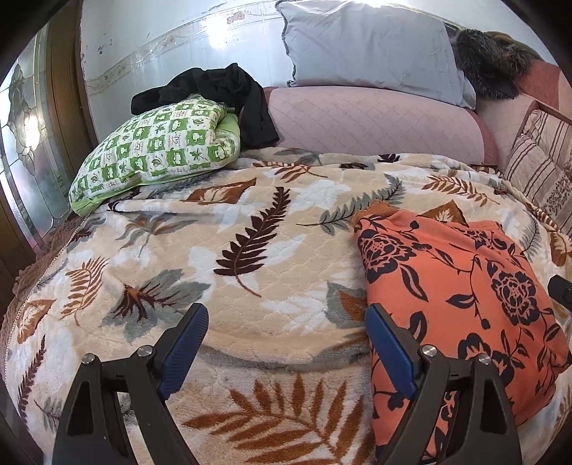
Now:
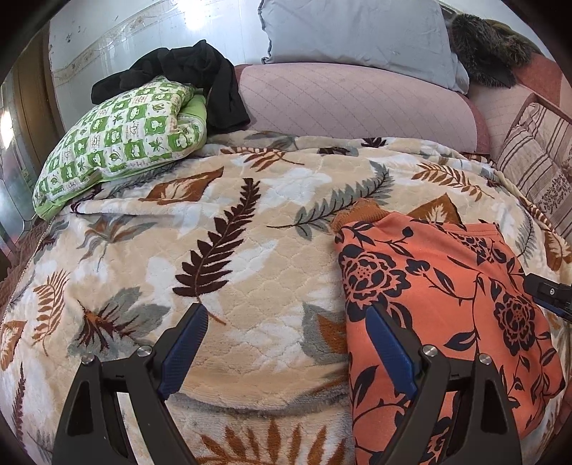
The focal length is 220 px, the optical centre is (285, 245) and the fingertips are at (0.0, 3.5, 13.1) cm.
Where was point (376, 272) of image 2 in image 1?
[387, 245]
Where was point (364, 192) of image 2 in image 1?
[378, 199]
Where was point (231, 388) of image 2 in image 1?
[264, 344]
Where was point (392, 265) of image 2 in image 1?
[401, 243]
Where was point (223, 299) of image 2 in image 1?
[259, 277]
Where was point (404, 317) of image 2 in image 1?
[412, 275]
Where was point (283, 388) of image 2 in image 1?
[309, 345]
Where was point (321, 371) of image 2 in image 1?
[342, 333]
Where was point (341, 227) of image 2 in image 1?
[359, 219]
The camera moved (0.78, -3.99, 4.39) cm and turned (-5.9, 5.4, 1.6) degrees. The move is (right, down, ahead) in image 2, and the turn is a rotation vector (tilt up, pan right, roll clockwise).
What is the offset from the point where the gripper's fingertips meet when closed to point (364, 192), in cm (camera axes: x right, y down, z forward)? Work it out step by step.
In image 1: (378, 199)
Lens distortion: small
Without the rotation = (378, 199) rotated by (5.9, -5.4, -1.6) degrees = (355, 174)
Parallax in y = 174 − 192 = -18 px
Pixels from centre = 174 − 245 = -71 px
Depth = (focal length × move down − pixels from centre × move ahead) / parallax = (220 × (-3.99) − (-71) × 4.39) / (-18) = (-877.8 − (-311.69)) / (-18) = -566.11 / (-18) = 31.5 cm
Right of the camera ≈ 12.1 cm
Down from the camera ≈ -8.2 cm
Offset = (right, down, depth) − fingertips = (12.1, -8.2, 31.5) − (0.0, 3.5, 13.1) = (12.1, -11.7, 18.4) cm
Between the fingers? no
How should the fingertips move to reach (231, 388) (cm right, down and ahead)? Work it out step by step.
In image 1: (264, 344)
Lens distortion: too large to triangulate
Depth ≈ 13.7 cm
Right of the camera ≈ -4.0 cm
Down from the camera ≈ 10.7 cm
Offset = (right, down, depth) − fingertips = (-4.0, 10.7, 13.7) − (0.0, 3.5, 13.1) = (-4.0, 7.2, 0.6) cm
Between the fingers? no
